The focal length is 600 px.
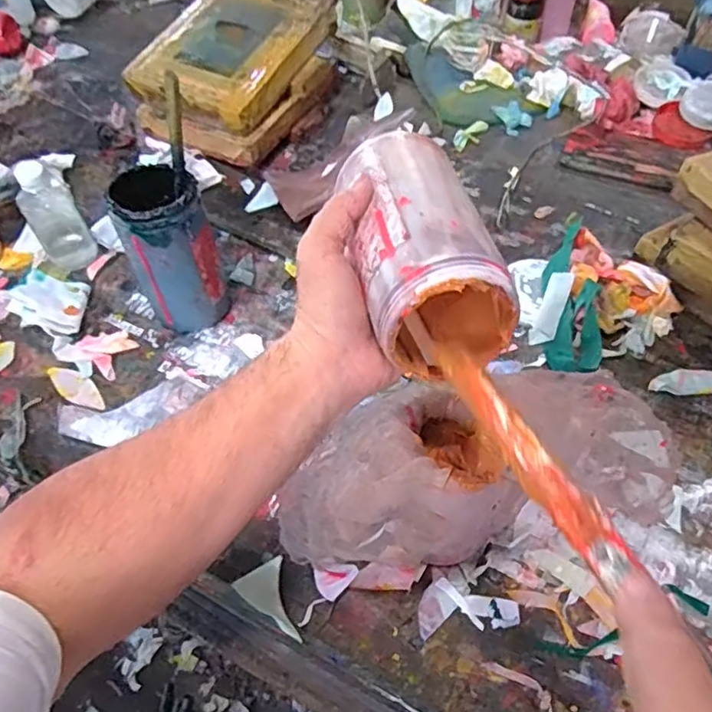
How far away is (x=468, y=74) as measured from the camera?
1103mm

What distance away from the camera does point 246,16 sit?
101.5 centimetres

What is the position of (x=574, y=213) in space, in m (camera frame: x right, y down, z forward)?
(0.317, -0.196, 0.882)

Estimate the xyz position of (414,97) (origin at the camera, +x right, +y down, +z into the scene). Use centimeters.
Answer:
(10.5, -42.0, 108.9)

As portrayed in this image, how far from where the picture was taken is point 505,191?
3.033ft

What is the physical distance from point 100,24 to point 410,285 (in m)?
1.21

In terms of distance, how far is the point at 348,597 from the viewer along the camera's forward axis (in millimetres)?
547

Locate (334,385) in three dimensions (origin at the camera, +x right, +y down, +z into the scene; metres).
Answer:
(-0.012, 0.023, 0.402)

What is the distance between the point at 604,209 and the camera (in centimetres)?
88.3

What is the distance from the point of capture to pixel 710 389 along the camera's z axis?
67.0 cm

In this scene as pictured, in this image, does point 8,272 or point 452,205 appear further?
point 8,272

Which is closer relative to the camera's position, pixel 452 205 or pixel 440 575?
pixel 452 205

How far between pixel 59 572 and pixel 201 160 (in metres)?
0.74

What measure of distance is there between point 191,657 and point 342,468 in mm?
1203

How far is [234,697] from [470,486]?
1.21m

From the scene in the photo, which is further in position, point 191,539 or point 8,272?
point 8,272

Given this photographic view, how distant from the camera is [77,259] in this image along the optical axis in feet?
2.86

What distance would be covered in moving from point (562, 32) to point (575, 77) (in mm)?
158

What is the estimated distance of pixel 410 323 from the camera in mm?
446

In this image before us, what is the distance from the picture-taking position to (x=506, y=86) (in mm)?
1077

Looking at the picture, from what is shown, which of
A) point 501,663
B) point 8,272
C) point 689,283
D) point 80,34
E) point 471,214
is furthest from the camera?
point 80,34

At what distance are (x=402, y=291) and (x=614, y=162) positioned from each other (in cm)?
71.6

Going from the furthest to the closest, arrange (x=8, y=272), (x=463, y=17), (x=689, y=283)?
(x=463, y=17), (x=8, y=272), (x=689, y=283)
